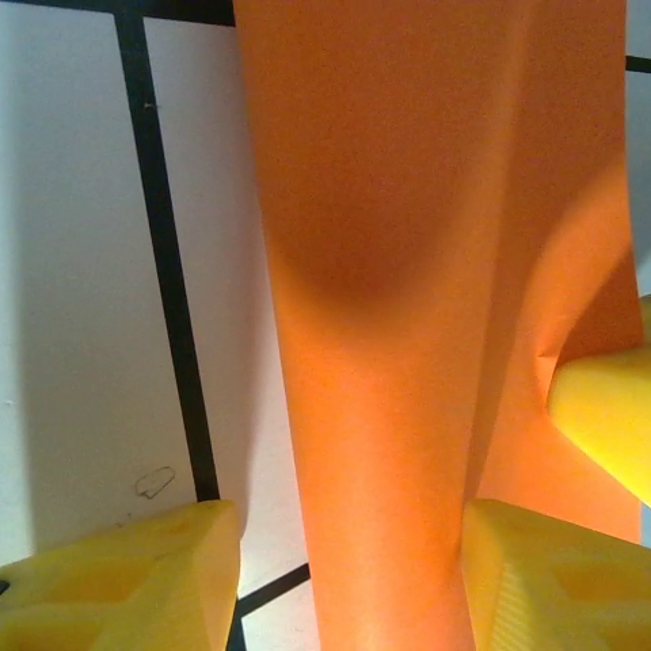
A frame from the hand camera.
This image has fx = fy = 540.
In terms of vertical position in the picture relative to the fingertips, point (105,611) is further down.
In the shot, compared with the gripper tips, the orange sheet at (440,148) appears higher.
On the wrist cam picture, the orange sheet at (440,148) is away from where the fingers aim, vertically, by 61 mm up.
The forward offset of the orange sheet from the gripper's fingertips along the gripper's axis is 14 mm.
